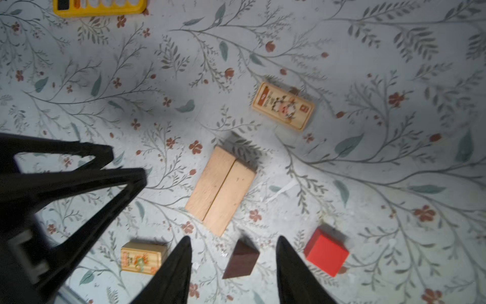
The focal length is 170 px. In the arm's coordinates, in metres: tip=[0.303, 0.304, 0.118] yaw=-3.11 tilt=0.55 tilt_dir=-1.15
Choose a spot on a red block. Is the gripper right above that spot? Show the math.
Red block: pixel (326, 252)
Spot straight below the gripper: (253, 198)
Error right in the image ≈ 0.074 m
Error up in the image ≈ -0.043 m
Image right, in the arm's axes = (cos(yaw), sin(yaw)) = (cos(-3.11), sin(-3.11)) = (-1.000, -0.032)
Image up, in the arm's axes = (-sin(yaw), cos(yaw)) = (0.032, -1.000)
Move = error right · image right + error up · image up = 0.074 · (-1.000, -0.032) + (-0.043) · (0.032, -1.000) = (-0.075, 0.041) m
Target = tip + move = (0.303, 0.304) + (-0.075, 0.041) = (0.228, 0.345) m
Distance to move = √((-0.075)² + 0.041²) = 0.085 m
Lined up (within 0.02 m)? 0.085 ≥ 0.02, so no
